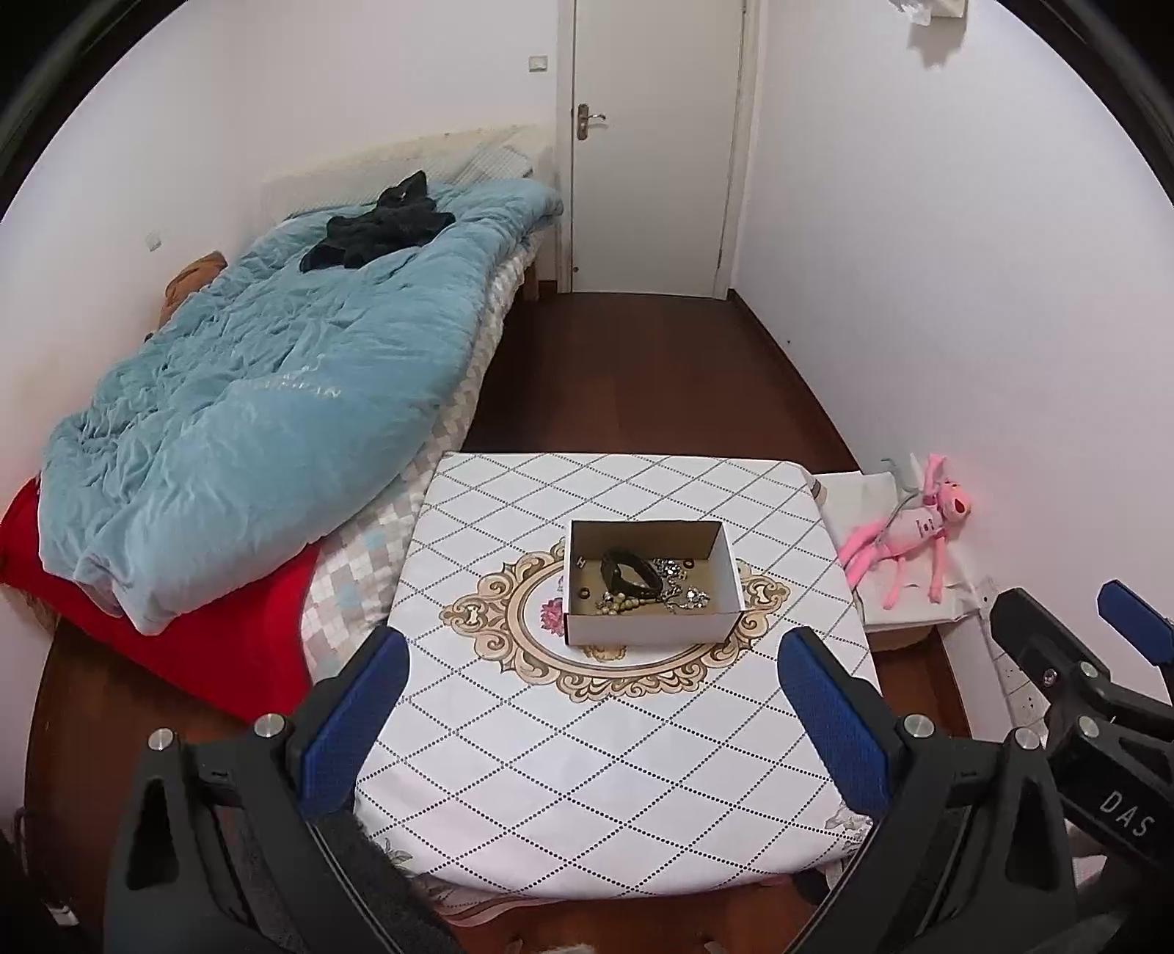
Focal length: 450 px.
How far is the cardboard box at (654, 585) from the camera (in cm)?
49.7
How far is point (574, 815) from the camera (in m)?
0.335
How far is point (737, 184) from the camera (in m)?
1.754
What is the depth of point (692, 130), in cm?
155.0
